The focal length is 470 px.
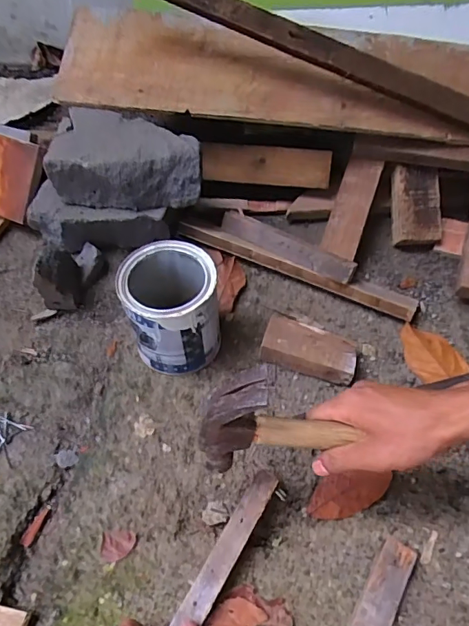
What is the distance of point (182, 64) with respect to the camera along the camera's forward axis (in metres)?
0.666

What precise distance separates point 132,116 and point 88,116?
0.060m

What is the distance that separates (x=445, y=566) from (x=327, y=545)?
0.399ft

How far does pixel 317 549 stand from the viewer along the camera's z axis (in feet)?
1.564

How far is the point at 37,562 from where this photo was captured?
18.94 inches

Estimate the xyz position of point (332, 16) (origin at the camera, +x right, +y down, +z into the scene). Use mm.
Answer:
(139, -422, 694)

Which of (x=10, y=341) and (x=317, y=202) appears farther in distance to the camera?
(x=317, y=202)

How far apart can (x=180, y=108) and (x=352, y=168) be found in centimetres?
26.2

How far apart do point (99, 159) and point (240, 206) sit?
0.773 feet

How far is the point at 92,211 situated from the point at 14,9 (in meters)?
0.538

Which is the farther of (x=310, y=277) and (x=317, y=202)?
(x=317, y=202)

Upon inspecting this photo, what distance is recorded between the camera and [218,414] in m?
0.357

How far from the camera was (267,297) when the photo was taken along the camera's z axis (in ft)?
2.186

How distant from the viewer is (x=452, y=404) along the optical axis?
356mm

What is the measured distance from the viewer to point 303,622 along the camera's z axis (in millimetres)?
435

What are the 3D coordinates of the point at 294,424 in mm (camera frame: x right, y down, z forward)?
(51, 95, 395)

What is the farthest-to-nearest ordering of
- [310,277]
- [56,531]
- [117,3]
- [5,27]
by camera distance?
1. [5,27]
2. [117,3]
3. [310,277]
4. [56,531]

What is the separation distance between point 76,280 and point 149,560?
0.362m

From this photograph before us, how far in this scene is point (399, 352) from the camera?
623mm

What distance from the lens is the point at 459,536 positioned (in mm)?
488

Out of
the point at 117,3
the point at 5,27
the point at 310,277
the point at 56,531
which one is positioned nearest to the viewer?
the point at 56,531

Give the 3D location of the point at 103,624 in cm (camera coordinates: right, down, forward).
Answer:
(-12.4, 29.6, 43.0)
